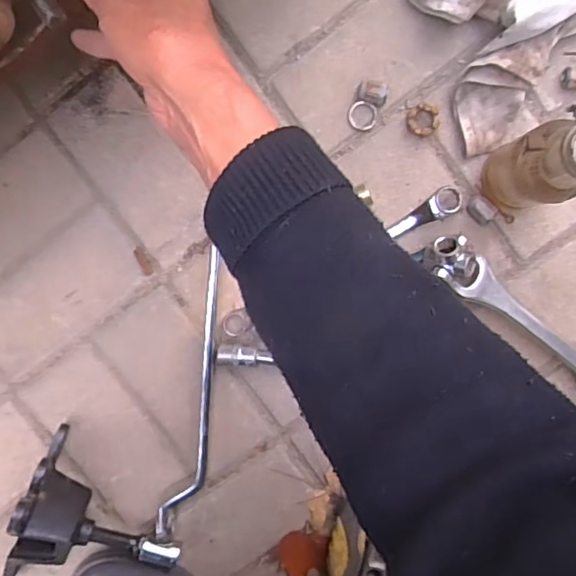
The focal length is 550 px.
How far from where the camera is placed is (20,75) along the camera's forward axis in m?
0.55

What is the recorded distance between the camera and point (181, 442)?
0.59 m

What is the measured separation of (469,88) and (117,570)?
58.9cm

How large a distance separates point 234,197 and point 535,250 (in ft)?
1.23

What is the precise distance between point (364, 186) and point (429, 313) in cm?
31.4

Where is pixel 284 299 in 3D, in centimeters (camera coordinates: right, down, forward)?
(-0.1, 0.5, 25.6)

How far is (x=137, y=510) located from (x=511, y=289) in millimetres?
450

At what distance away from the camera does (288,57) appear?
1.737 ft

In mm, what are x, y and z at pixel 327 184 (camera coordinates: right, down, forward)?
(19, -48, 255)

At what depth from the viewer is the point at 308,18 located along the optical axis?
0.52 m

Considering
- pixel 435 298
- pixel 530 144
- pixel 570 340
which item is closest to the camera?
pixel 435 298

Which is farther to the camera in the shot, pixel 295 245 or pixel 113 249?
pixel 113 249

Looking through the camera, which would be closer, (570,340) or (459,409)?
(459,409)

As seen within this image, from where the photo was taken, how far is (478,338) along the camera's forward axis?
0.767 feet

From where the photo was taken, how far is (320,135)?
537mm

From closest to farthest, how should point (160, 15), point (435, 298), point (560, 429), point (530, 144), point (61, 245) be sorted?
point (560, 429) → point (435, 298) → point (160, 15) → point (530, 144) → point (61, 245)

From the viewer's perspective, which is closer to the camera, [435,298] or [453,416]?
[453,416]

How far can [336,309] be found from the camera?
0.24m

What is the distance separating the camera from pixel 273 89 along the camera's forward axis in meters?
0.54

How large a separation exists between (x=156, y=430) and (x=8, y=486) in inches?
6.48

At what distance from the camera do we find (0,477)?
0.61m

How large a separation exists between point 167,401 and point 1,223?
246mm

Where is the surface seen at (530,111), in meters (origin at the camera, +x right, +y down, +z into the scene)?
(0.235, -0.171, 0.514)
